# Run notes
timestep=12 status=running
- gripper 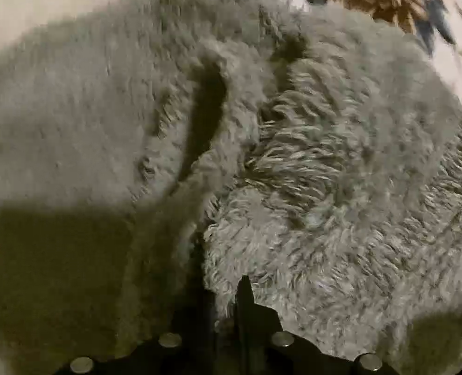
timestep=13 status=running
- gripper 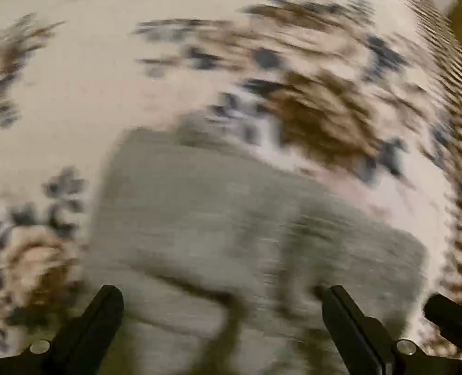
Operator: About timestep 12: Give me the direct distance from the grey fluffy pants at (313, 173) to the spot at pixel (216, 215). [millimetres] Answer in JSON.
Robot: {"result_mm": 43}
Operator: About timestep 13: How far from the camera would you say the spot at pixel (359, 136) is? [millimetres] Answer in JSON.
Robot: {"result_mm": 311}
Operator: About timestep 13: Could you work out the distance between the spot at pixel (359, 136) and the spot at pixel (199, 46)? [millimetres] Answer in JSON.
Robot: {"result_mm": 219}
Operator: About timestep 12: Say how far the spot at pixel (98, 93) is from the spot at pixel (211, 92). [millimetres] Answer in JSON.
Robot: {"result_mm": 52}
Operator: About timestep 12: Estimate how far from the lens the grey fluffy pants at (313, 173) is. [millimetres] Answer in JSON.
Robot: {"result_mm": 112}
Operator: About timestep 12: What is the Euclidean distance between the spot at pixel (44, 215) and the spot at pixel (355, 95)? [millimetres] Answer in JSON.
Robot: {"result_mm": 152}
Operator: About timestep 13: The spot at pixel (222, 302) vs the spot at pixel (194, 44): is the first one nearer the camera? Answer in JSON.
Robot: {"result": true}
